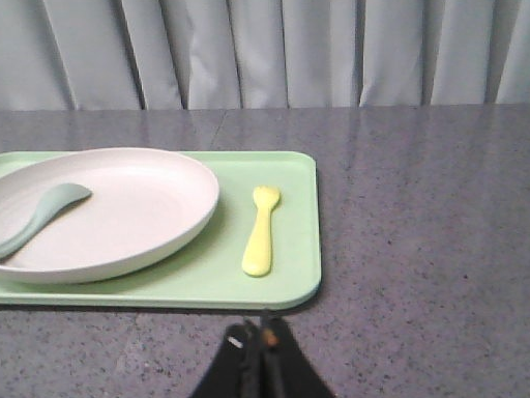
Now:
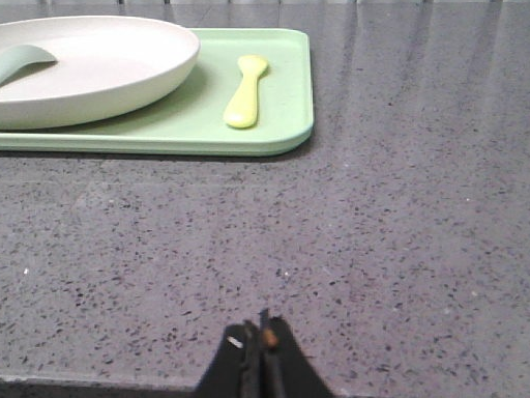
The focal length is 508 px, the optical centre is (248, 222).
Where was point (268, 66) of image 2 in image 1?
[280, 198]
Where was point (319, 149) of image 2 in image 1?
[326, 300]
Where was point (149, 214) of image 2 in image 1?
[179, 380]
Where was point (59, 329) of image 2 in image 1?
out of view
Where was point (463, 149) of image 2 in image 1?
[454, 301]
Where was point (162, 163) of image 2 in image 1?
[188, 317]
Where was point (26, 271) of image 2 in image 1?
out of view
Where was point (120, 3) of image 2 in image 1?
[142, 108]
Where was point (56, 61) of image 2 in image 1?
[91, 195]
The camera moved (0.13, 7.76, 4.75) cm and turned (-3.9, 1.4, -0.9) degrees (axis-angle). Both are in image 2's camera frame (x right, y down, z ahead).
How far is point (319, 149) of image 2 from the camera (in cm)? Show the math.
Match in image 1: (326, 300)
Lens distortion: small
With the camera's turn undone = (326, 300) rotated by (3.9, -1.4, 0.9) degrees = (312, 266)
Parallax in y = 266 − 149 = 117 px
Pixels from centre = 266 − 222 = 44 px
Depth = (focal length × move down − pixels from centre × move ahead) ÷ parallax = (508 × 7.76 − 44 × 4.75) ÷ 117 = (3942.08 − 209) ÷ 117 = 3733.08 ÷ 117 = 31.9 cm
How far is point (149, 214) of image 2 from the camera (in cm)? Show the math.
Match in image 1: (179, 380)
Lens distortion: small
With the camera's turn undone = (179, 380) rotated by (3.9, -1.4, 0.9) degrees = (166, 342)
Parallax in y = 342 − 214 = 128 px
Pixels from centre = 342 − 222 = 120 px
Depth = (focal length × move down − pixels from centre × move ahead) ÷ parallax = (508 × 7.76 − 120 × 4.75) ÷ 128 = (3942.08 − 570) ÷ 128 = 3372.08 ÷ 128 = 26.3 cm
